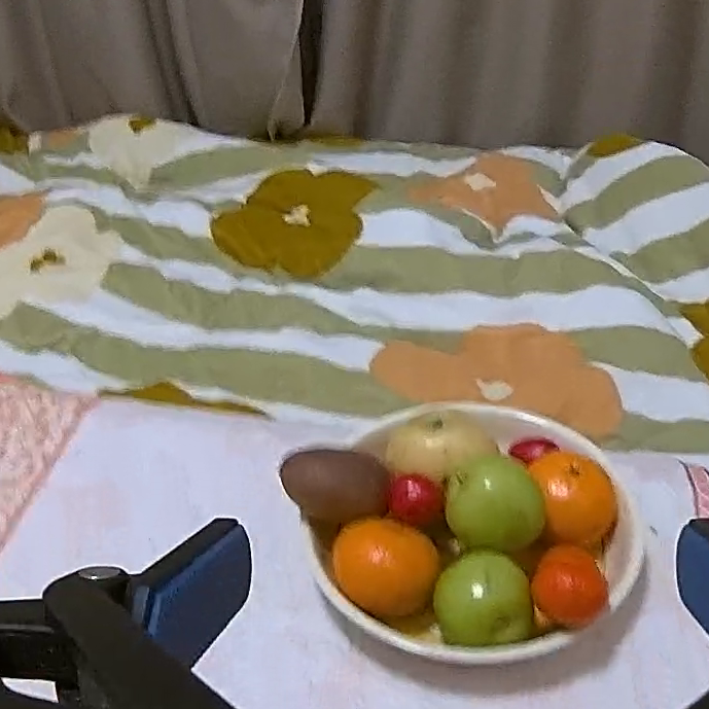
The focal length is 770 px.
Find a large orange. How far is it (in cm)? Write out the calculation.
Position in the image: (386, 567)
Edge pixels: (331, 549), (434, 585)
Size in pixels = √((434 − 331)² + (585 − 549)²) = 109 px
Physical size ≈ 5.7 cm
Depth = focal length × physical size / size in pixels = 770 × 5.7 / 109 = 40.3 cm
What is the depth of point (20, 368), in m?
0.872
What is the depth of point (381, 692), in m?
0.373
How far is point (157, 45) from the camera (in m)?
1.390
